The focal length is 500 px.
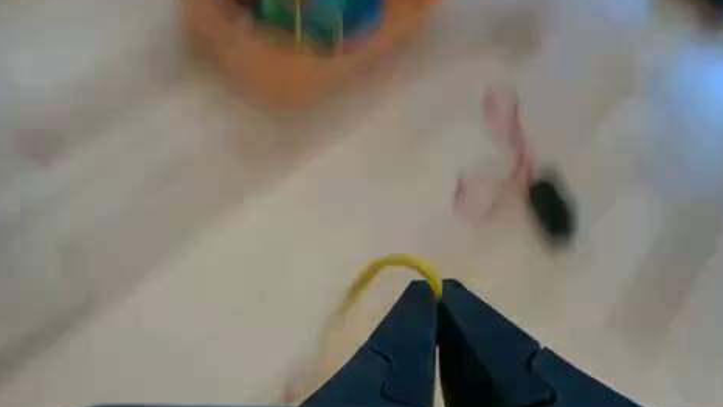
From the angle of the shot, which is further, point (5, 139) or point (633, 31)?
point (633, 31)

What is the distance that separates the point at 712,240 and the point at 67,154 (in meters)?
0.508

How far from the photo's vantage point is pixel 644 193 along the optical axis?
431mm

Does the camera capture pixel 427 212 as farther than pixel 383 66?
No

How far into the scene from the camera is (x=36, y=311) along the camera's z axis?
0.898 ft

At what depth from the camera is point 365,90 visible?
15.51 inches

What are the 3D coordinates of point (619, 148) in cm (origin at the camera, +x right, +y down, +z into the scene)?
(23.2, -4.9, 44.5)

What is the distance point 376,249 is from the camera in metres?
0.342

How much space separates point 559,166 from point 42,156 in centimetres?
37.6

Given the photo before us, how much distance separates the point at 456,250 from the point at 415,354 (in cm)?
29.5

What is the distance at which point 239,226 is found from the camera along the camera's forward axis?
323 mm

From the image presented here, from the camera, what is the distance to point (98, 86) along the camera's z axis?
33.7 cm

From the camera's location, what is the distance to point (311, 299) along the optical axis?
1.038 ft

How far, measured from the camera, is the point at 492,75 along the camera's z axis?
43.8 cm

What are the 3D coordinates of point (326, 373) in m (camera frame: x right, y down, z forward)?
(-0.021, 0.102, 0.300)

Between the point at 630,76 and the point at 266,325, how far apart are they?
0.422m

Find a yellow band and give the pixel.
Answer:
(383,272)

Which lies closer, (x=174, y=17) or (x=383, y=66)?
(x=174, y=17)
